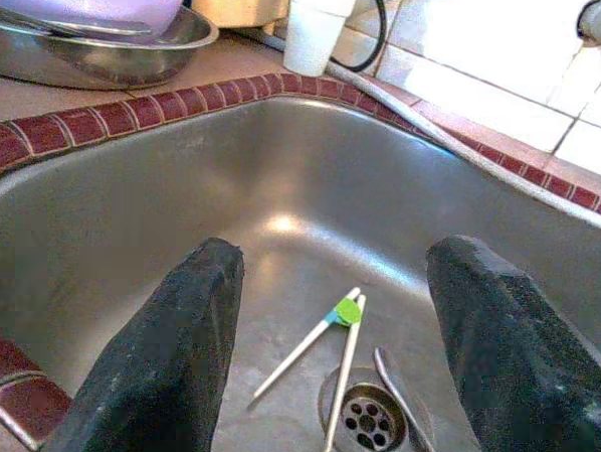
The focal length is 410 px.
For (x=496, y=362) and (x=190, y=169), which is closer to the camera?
(x=496, y=362)

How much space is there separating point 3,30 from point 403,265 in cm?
34.3

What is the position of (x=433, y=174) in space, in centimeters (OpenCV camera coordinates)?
(11.6, -4.5, 35.0)

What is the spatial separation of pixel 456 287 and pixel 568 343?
27 millimetres

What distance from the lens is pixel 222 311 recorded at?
80 mm

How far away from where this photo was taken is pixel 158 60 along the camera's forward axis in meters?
0.23

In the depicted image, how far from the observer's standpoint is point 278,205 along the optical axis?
0.40 metres

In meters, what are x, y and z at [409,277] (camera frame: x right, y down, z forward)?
(0.107, 0.050, 0.396)

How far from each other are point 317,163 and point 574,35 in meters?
0.25

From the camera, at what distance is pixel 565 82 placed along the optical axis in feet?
1.18

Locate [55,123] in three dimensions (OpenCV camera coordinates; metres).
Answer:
(-0.117, -0.049, 0.193)

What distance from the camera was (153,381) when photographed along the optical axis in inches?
2.23

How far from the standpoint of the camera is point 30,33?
0.18 metres

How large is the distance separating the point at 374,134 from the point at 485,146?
0.317ft

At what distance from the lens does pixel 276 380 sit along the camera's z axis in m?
0.30

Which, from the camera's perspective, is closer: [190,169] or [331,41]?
[190,169]

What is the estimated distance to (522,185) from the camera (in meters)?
0.32

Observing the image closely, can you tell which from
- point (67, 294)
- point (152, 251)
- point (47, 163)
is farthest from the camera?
point (152, 251)

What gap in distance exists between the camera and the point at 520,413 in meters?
0.06

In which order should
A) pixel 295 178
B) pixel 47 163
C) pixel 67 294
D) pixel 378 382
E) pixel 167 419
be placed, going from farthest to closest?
pixel 295 178 > pixel 378 382 > pixel 67 294 > pixel 47 163 > pixel 167 419

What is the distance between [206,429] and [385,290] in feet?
1.11

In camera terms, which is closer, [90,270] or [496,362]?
[496,362]

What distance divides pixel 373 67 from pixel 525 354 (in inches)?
16.22
